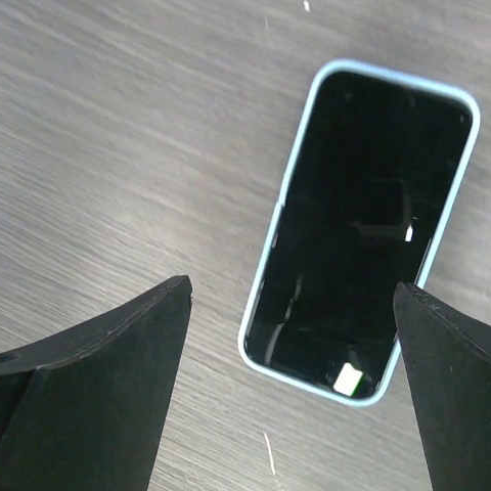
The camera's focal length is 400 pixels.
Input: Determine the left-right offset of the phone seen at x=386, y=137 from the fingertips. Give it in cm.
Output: right: 4.2 cm
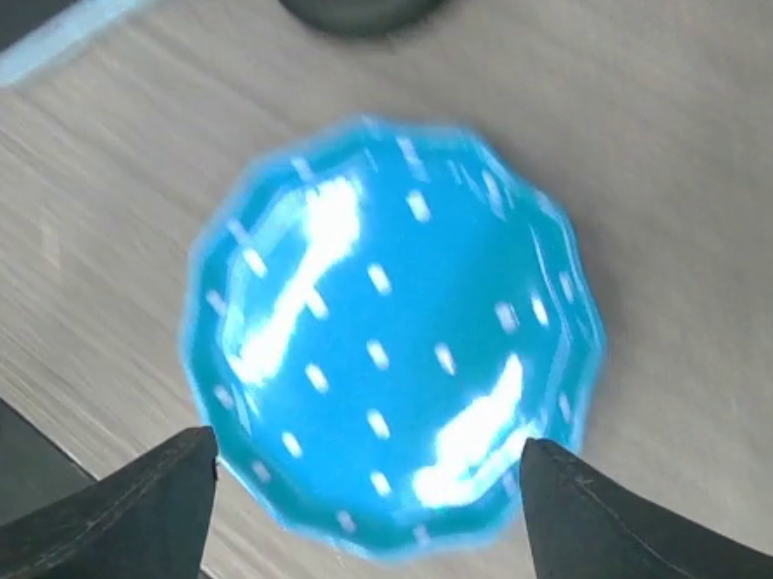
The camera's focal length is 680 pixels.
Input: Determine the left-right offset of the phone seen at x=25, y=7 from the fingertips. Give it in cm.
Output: left: 18.8 cm
